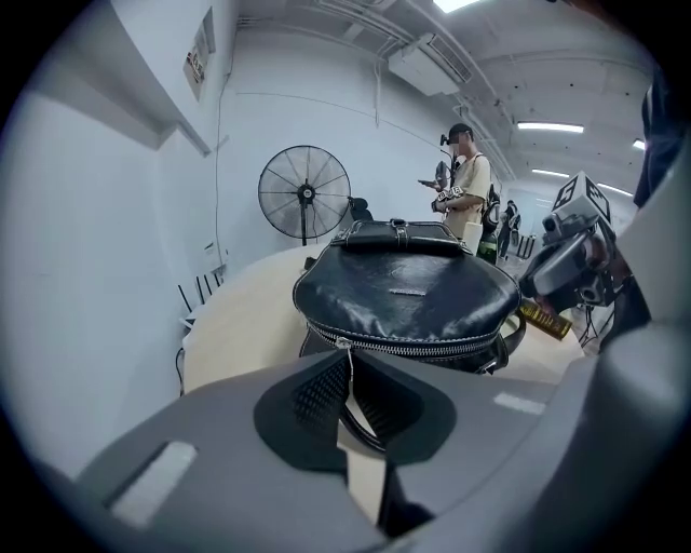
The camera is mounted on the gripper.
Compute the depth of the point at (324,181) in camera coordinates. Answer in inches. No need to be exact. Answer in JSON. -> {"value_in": 51}
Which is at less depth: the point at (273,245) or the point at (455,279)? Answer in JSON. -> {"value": "point at (455,279)"}
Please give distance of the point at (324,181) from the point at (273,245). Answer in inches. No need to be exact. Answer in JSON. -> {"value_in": 29}
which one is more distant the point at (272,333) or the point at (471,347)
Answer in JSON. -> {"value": "point at (272,333)"}
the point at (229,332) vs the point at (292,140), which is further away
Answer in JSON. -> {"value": "point at (292,140)"}
